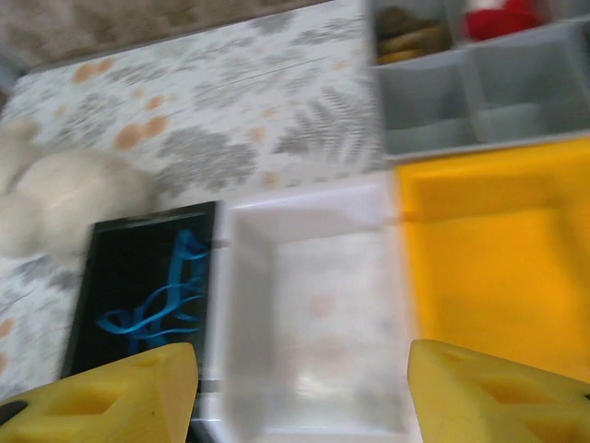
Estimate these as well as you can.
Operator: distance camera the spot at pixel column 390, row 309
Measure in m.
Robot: 0.268 m
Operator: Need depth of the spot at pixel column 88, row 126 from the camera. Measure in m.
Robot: 0.475 m
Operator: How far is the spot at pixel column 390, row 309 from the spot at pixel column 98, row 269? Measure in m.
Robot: 0.229 m
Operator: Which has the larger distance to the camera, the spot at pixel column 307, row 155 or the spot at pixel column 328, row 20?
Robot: The spot at pixel column 328, row 20
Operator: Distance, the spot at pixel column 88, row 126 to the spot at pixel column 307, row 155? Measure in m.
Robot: 0.322 m
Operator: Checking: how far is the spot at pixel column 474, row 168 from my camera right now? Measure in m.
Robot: 0.209 m
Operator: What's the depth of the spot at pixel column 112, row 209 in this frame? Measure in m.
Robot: 0.307 m
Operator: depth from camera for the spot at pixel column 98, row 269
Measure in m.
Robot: 0.283 m
